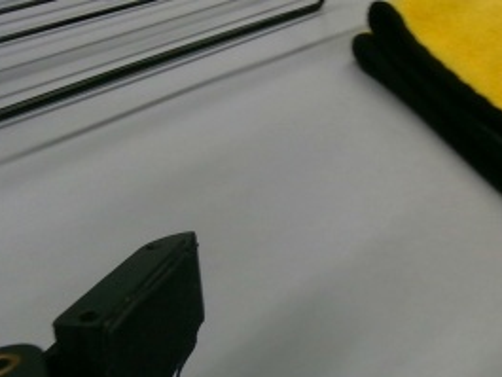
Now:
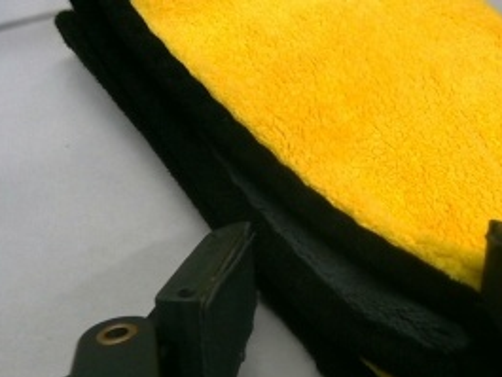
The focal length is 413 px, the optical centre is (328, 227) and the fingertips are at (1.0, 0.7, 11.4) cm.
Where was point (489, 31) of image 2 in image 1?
out of view
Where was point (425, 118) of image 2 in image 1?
out of view
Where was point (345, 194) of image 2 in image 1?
out of view
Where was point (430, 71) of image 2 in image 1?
out of view
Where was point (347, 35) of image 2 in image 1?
out of view
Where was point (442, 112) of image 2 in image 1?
out of view
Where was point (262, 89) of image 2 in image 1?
[486, 76]
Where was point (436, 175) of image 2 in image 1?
out of view
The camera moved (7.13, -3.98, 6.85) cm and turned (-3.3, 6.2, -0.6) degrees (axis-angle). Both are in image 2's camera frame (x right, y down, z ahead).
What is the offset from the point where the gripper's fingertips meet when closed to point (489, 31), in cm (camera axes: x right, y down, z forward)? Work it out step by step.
Match in image 1: out of view, so can't triangulate
Depth ≈ 17.5 cm
Right of the camera = (x - centre x) × depth / focal length = (489 - 328) × 17.5 / 413 = 6.8 cm
Down from the camera = (y - centre y) × depth / focal length = (31 - 227) × 17.5 / 413 = -8.3 cm
Offset = (right, down, depth) - fingertips = (6.8, -8.3, 17.5) - (1.0, 0.7, 11.4) = (5.8, -9.0, 6.1) cm
Would the fingertips close on that exact spot? no
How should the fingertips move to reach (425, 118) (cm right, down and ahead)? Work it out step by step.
Match in image 1: out of view, so can't triangulate
Depth ≈ 13.6 cm
Right of the camera = (x - centre x) × depth / focal length = (425 - 328) × 13.6 / 413 = 3.2 cm
Down from the camera = (y - centre y) × depth / focal length = (118 - 227) × 13.6 / 413 = -3.6 cm
Offset = (right, down, depth) - fingertips = (3.2, -3.6, 13.6) - (1.0, 0.7, 11.4) = (2.2, -4.3, 2.2) cm
Would the fingertips close on that exact spot? no
